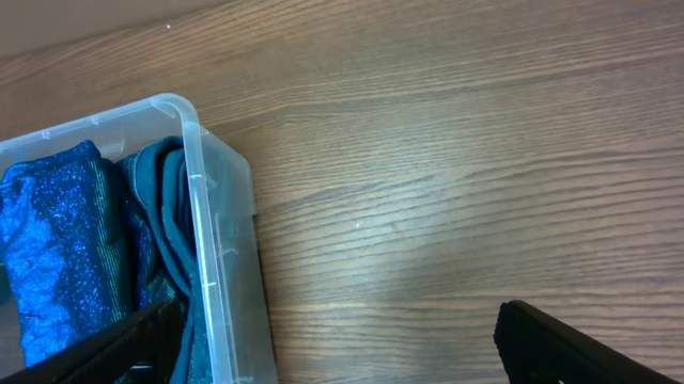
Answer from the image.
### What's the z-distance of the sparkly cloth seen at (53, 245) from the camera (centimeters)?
I'd estimate 27.1 cm.

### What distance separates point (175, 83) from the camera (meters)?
I'd estimate 0.438 m.

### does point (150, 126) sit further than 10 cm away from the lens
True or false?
True

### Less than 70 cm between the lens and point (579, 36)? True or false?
True

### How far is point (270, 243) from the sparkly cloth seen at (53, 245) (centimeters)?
Approximately 18.8 cm.

